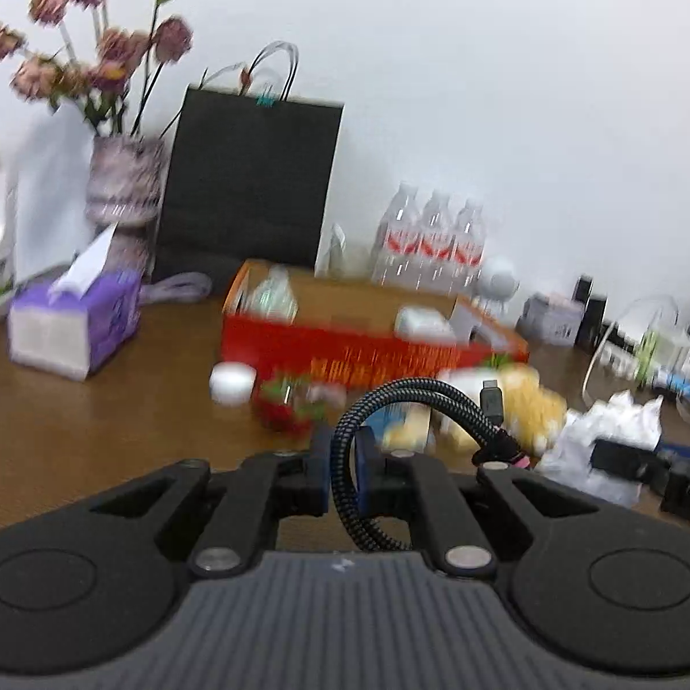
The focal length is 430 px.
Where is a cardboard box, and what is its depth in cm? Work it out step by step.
Location: (341, 338)
Endpoints: (223, 313), (489, 360)
Span in pixels = √((489 - 223)² + (360 - 313)²) = 270 px
Actual span ≈ 26.5 cm
Distance from the camera = focal length · actual span / span in pixels = 430 · 26.5 / 270 = 42.2 cm
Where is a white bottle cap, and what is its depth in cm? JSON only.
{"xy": [230, 380], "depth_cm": 37.0}
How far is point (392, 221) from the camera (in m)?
0.709
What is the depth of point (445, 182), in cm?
72.7
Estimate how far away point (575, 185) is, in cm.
74.8
